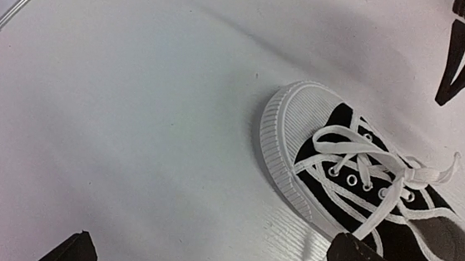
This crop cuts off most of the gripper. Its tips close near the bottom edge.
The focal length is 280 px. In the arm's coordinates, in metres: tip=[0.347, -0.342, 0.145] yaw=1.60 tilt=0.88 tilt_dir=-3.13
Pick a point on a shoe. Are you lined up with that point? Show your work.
Shoe: at (335, 169)
Going straight down, the gripper lands at: (212, 239)
Error right in the picture ~ 0.093 m
Error up in the picture ~ 0.049 m
Picture right, in the arm's axes = (cos(yaw), sin(yaw)) = (cos(1.60), sin(1.60)) = (-0.029, 1.000)
Picture up, in the arm's axes = (-sin(yaw), cos(yaw)) = (-1.000, -0.029)
Move = error right * picture right + error up * picture up = 0.093 * (-0.029, 1.000) + 0.049 * (-1.000, -0.029) = (-0.052, 0.092) m
Target = tip + move = (0.347, -0.342) + (-0.052, 0.092) = (0.295, -0.250) m
Length of the move = sqrt((-0.052)**2 + 0.092**2) = 0.106 m
Lined up (within 0.02 m)? 0.106 >= 0.02, so no
